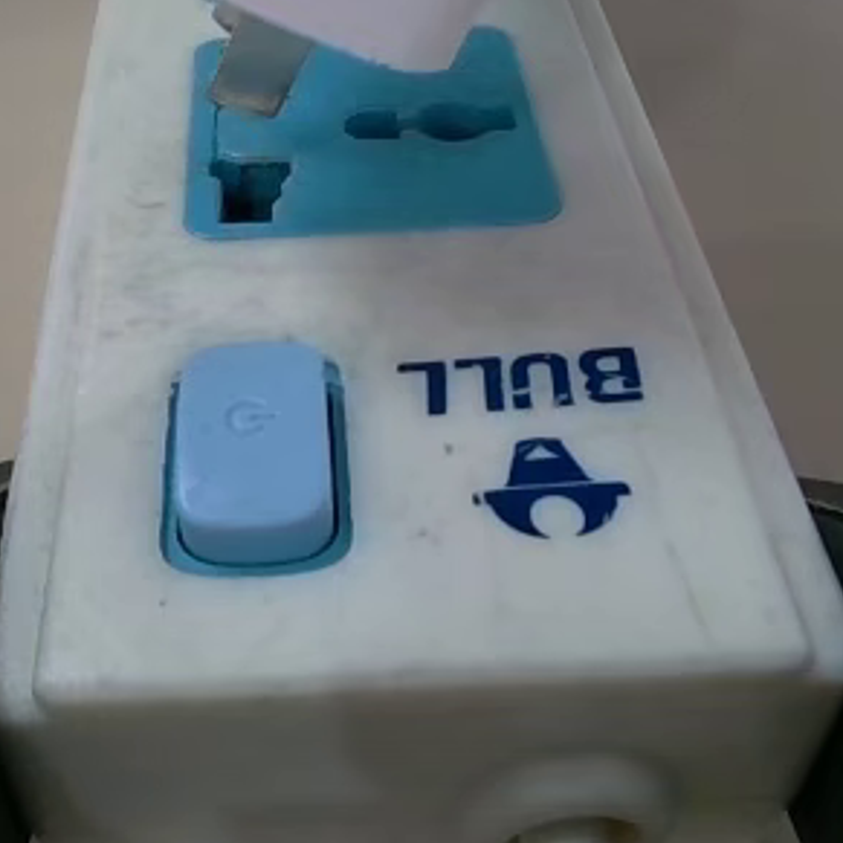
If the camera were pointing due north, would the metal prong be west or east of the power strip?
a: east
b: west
b: west
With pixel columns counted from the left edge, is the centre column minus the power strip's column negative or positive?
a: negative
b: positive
a: negative
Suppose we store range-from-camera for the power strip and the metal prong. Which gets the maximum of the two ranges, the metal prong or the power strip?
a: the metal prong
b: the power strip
a: the metal prong
